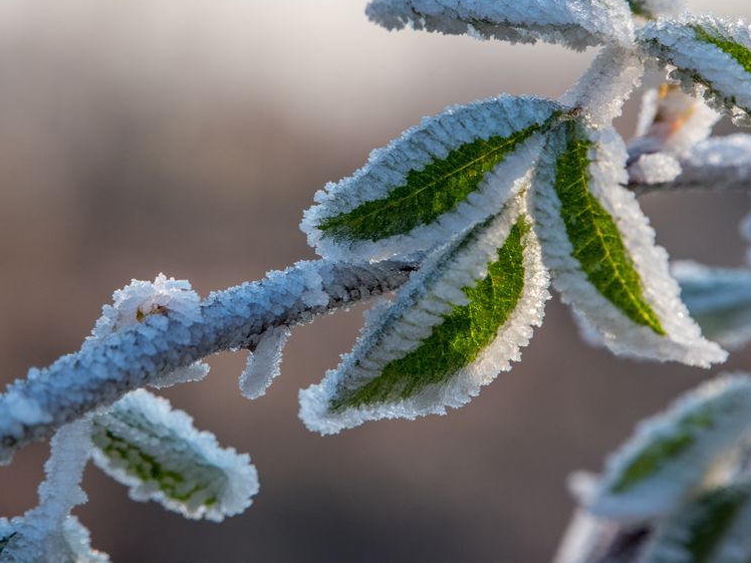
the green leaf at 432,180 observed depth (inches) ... 5.0
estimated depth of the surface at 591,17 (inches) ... 5.2
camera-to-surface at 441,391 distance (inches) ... 5.1
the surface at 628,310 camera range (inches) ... 4.9
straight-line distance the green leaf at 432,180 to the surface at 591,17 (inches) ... 0.8
